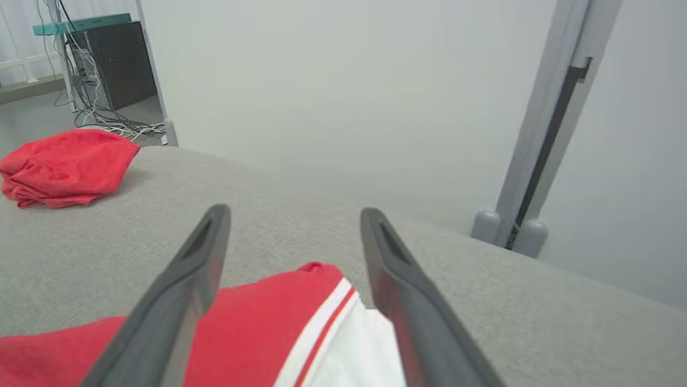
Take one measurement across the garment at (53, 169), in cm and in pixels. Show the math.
Actual span ≈ 17.4 cm
Edge pixels: (2, 176), (131, 160)
Span in pixels = √((131 − 2)² + (176 − 160)²) = 130 px
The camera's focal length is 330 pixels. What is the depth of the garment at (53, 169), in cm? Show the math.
Distance from the camera = focal length × actual span ÷ span in pixels = 330 × 17.4 ÷ 130 = 44.2 cm
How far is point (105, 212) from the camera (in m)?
0.387
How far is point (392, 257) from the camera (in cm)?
8.6
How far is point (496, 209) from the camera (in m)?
0.566
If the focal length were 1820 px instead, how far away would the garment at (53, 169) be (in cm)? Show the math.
Distance from the camera = focal length × actual span ÷ span in pixels = 1820 × 17.4 ÷ 130 = 243.6 cm
